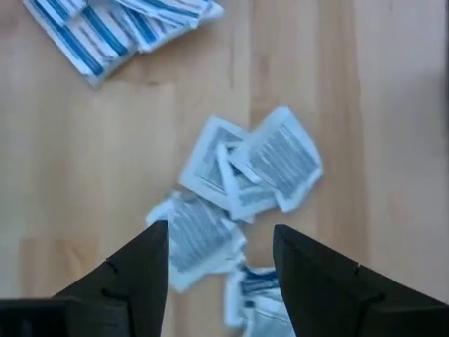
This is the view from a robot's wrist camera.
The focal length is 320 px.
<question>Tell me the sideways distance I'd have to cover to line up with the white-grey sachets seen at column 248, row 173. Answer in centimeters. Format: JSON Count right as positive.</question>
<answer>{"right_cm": 2.0}</answer>
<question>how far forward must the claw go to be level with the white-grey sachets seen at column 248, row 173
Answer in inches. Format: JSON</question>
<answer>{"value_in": 3.3}</answer>
